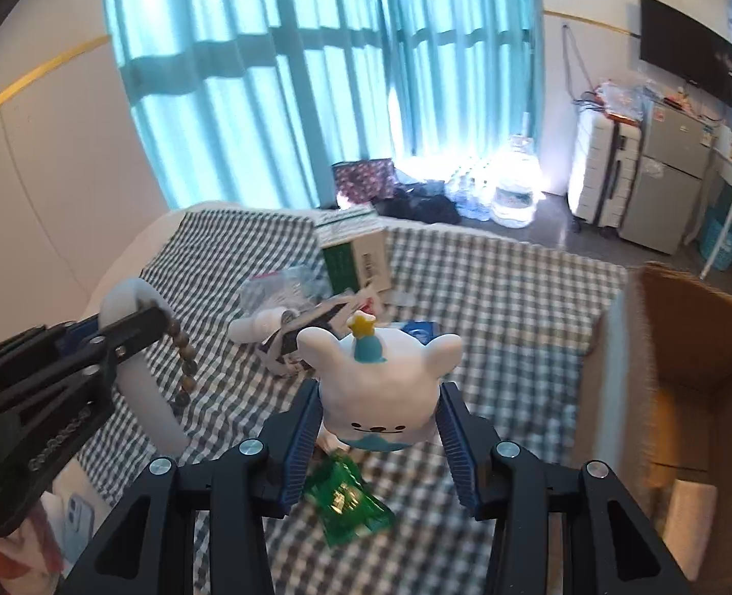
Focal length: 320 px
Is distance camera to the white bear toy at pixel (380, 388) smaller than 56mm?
No.
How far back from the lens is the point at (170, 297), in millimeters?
474mm.
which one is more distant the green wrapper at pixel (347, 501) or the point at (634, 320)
The green wrapper at pixel (347, 501).
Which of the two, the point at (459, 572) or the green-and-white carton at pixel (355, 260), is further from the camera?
The green-and-white carton at pixel (355, 260).
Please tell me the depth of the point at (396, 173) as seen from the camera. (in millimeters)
1669mm.
